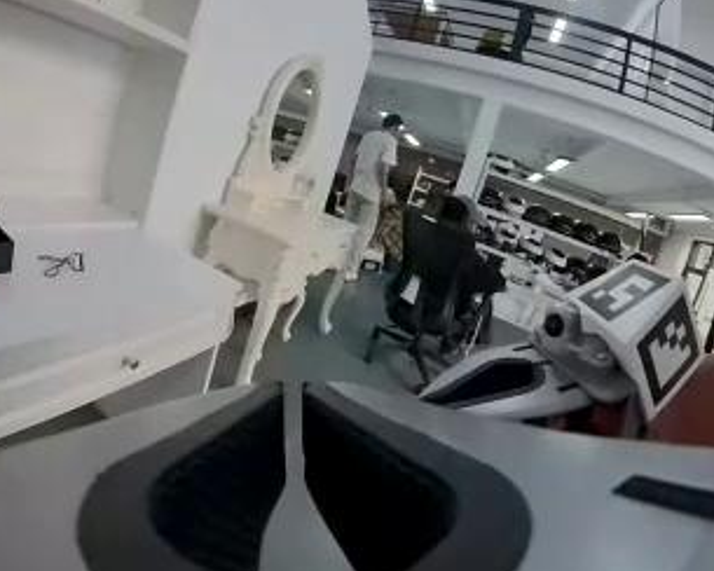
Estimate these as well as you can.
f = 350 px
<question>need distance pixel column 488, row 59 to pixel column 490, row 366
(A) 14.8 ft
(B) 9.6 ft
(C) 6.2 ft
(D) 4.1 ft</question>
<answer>(A)</answer>
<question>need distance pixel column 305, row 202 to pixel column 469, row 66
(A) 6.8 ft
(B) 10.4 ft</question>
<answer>(B)</answer>
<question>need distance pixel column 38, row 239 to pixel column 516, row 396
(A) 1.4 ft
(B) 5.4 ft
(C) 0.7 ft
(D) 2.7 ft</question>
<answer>(D)</answer>
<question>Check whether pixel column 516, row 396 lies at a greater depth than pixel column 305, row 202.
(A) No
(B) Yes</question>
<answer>(A)</answer>
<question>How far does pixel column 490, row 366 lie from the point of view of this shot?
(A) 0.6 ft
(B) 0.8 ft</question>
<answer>(B)</answer>
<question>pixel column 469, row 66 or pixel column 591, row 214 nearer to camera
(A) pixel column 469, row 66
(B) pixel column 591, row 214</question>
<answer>(A)</answer>
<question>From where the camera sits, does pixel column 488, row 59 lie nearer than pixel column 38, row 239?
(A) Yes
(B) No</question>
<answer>(B)</answer>
